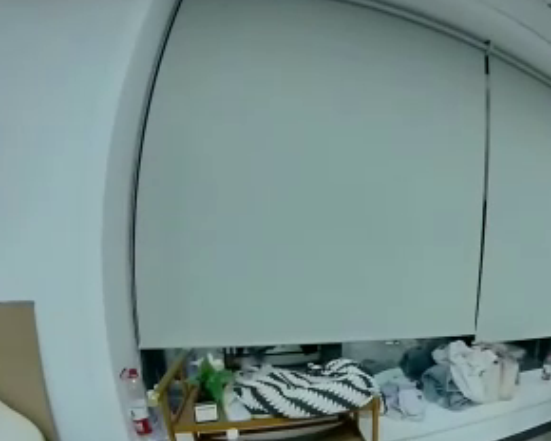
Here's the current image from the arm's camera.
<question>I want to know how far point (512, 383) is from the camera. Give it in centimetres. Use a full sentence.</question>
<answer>Point (512, 383) lies at roughly 98 centimeters from the camera.</answer>
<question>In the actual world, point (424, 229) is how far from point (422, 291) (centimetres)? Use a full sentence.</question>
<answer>The direct distance between point (424, 229) and point (422, 291) works out to 33 centimeters.</answer>
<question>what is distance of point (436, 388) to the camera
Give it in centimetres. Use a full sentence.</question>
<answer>The camera sees point (436, 388) at a depth of 119 centimeters.</answer>
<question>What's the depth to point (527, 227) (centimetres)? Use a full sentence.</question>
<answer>The distance between the camera and point (527, 227) comes out to 133 centimeters.</answer>
